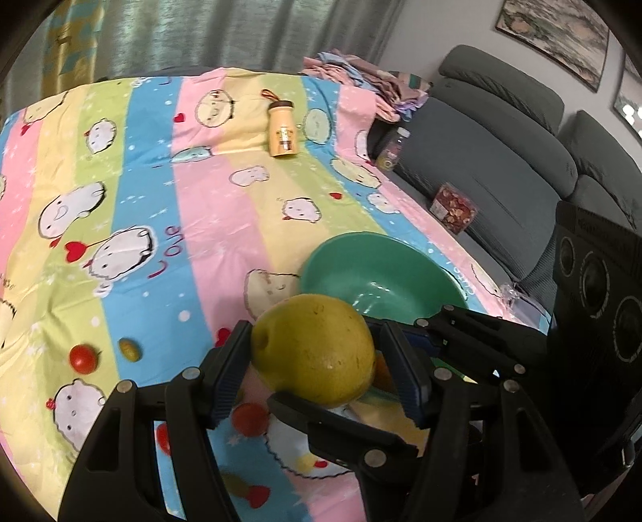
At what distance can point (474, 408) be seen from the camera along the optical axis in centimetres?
6.1

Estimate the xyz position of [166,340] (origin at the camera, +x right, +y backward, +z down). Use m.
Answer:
(-0.163, -0.211, 0.082)

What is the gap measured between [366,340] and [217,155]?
21.95 inches

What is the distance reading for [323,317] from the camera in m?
0.094

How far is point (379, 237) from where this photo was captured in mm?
307

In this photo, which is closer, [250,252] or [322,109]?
[250,252]

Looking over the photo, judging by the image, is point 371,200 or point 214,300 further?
point 371,200

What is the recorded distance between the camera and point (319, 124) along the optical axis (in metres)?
0.626

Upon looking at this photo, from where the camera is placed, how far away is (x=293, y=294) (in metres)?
0.296

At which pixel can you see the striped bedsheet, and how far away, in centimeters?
(209, 225), 32.7 centimeters

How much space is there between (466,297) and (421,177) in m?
0.463

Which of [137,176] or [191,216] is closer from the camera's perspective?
[191,216]

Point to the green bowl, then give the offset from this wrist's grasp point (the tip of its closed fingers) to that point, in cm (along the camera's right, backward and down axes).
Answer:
(381,277), offset (8.3, -20.4, -1.4)

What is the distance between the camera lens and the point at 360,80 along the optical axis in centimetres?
61.7

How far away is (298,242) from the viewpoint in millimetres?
363

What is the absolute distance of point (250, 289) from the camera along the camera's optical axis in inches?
10.30

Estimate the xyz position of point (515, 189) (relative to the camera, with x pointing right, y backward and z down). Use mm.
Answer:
(601, -563, -226)

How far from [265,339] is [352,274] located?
0.780 feet

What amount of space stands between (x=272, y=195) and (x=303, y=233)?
0.106 m
